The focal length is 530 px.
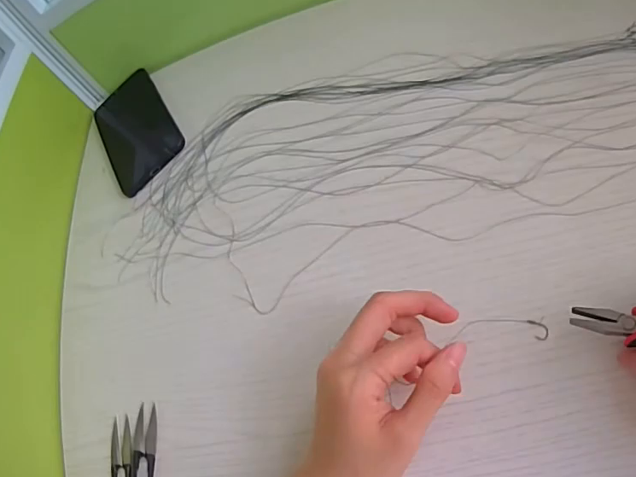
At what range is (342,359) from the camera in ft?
0.887

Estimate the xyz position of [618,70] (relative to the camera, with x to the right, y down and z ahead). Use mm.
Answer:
(225, -144, 354)

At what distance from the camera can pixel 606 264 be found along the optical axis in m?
0.298

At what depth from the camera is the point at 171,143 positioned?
19.56 inches

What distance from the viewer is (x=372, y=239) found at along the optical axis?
0.371 m

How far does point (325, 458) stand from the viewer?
263 millimetres

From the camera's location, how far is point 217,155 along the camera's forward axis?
18.37 inches

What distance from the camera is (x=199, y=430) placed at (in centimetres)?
36.5

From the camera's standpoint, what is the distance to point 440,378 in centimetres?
25.5

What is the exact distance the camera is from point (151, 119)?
52.5 centimetres

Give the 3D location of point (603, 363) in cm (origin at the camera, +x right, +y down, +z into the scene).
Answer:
(16.6, 7.2, 26.9)

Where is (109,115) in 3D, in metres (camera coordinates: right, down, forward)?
(-0.249, -0.144, 0.563)
